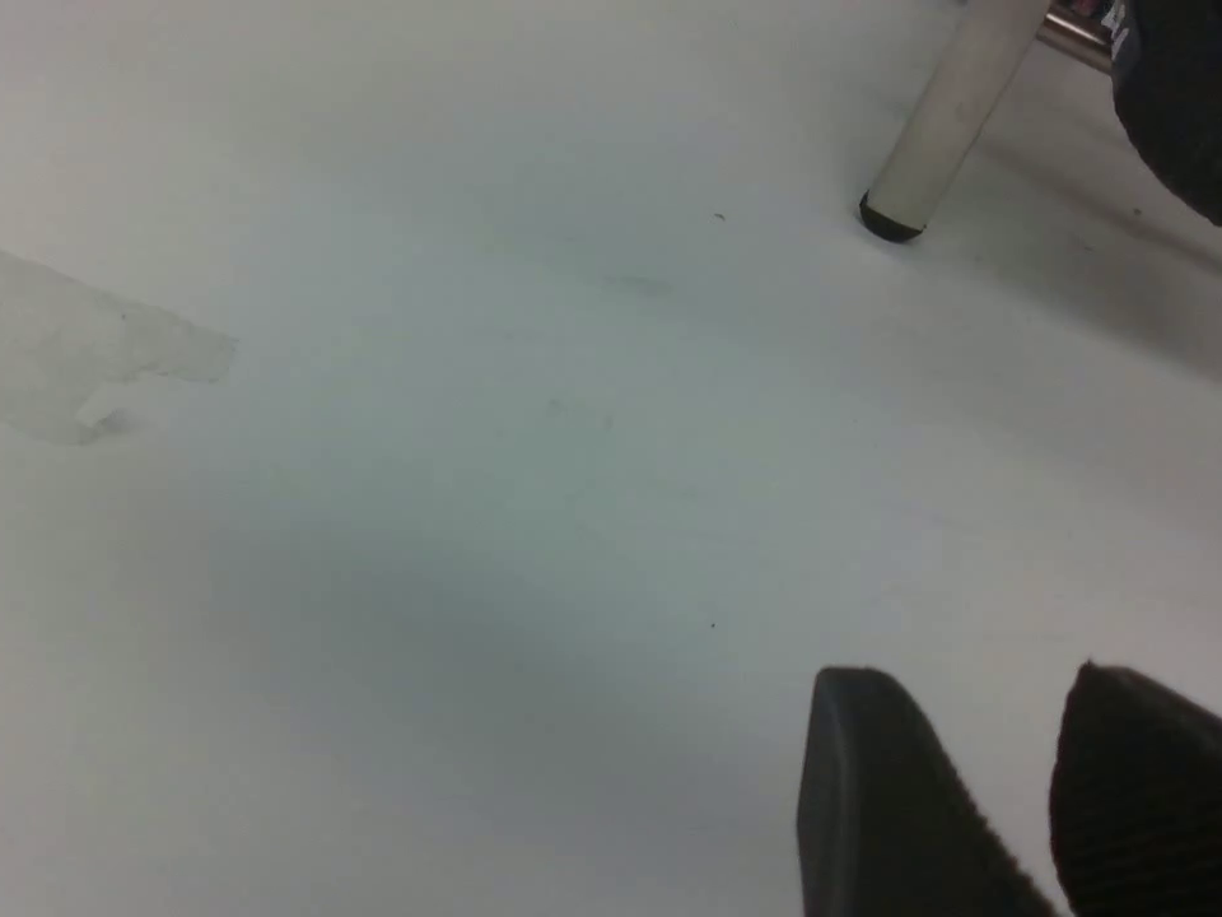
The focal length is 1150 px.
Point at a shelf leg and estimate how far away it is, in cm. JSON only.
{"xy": [942, 121], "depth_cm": 36.3}
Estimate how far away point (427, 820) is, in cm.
21.5
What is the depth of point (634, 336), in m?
0.322
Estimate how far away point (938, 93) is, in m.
0.359
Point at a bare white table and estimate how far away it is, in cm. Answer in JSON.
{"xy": [357, 575], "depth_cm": 24.6}
